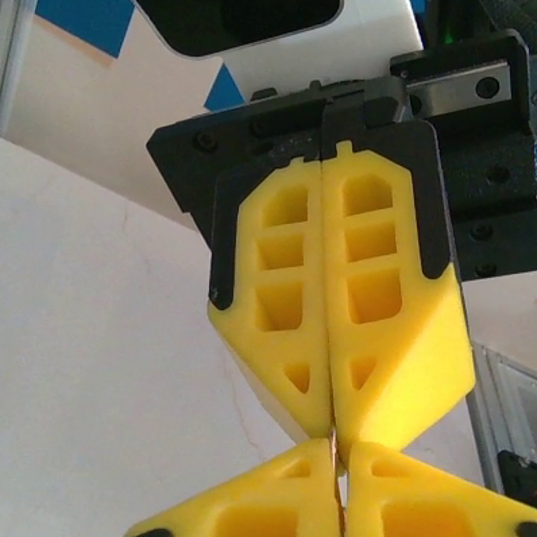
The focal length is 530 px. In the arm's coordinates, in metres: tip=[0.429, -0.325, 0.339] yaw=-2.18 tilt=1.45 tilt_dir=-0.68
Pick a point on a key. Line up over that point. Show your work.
Key: pixel (337, 463)
Where the gripper would land: (345, 470)
Error right in the picture ≈ -0.004 m
Error up in the picture ≈ -0.003 m
Picture right, in the arm's axes = (cos(yaw), sin(yaw)) = (cos(-2.18), sin(-2.18)) = (-0.572, -0.820)
Picture up, in the arm's axes = (-sin(yaw), cos(yaw)) = (0.820, -0.572)
Move = error right · picture right + error up · picture up = -0.004 · (-0.572, -0.820) + (-0.003) · (0.820, -0.572) = (0.000, 0.005) m
Target = tip + move = (0.429, -0.325) + (0.000, 0.005) = (0.429, -0.320) m
Distance to move = √(0.000² + 0.005²) = 0.005 m
Already lined up (within 0.02 m)? 0.005 < 0.02, so yes
